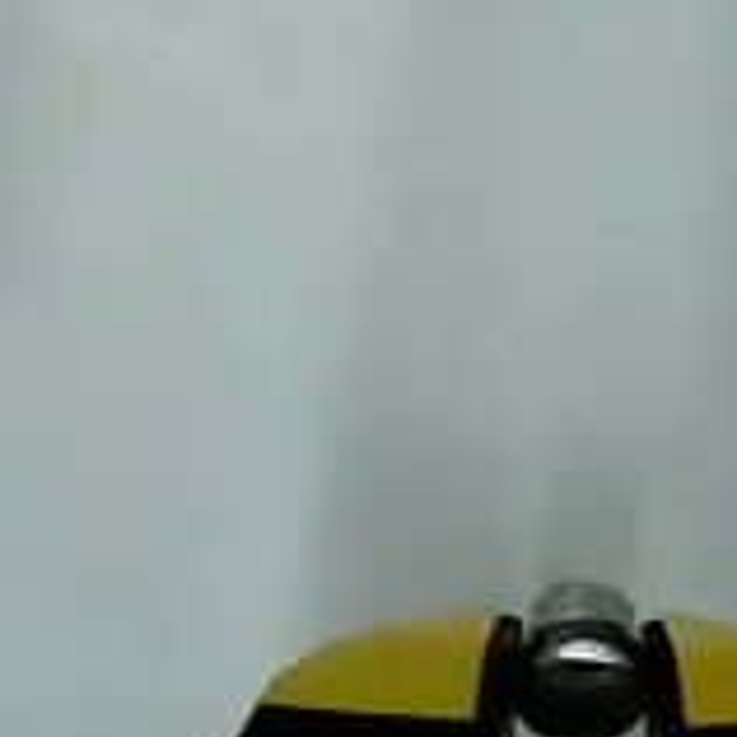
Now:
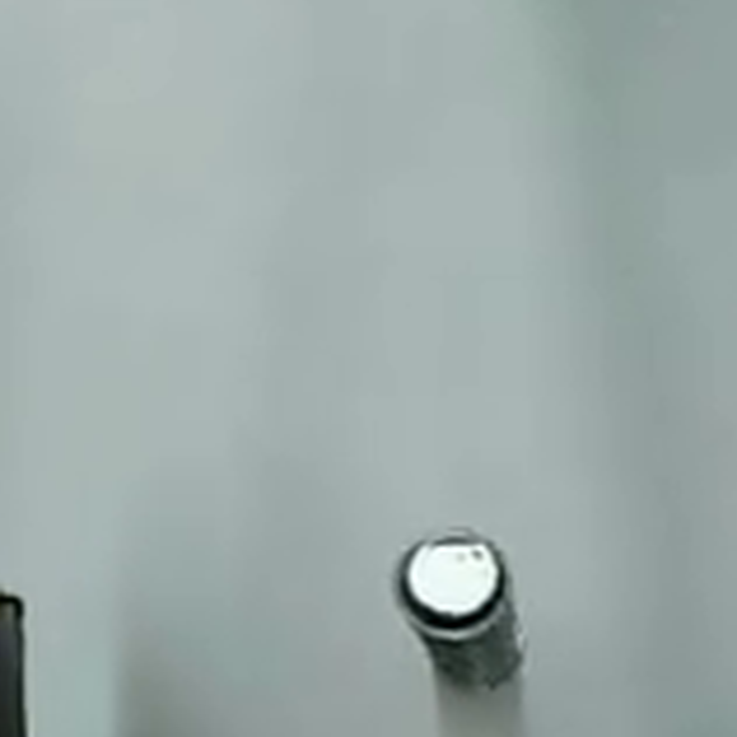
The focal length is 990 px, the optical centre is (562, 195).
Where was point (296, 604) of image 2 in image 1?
[382, 527]
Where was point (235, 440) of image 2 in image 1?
[335, 319]
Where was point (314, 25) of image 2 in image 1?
out of view
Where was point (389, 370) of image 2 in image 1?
[529, 257]
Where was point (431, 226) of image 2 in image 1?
[604, 74]
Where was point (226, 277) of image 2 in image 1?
[346, 107]
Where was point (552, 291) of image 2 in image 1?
out of view
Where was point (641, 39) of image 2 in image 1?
out of view
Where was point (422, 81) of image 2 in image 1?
out of view
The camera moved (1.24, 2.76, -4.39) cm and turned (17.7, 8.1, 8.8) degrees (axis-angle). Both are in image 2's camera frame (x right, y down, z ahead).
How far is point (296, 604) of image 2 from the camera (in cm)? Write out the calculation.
Match in image 1: (382, 527)
Lens distortion: too large to triangulate
Estimated depth: about 17.0 cm
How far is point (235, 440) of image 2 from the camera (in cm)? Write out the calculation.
Match in image 1: (335, 319)
Lens distortion: too large to triangulate
Estimated depth: about 18.8 cm
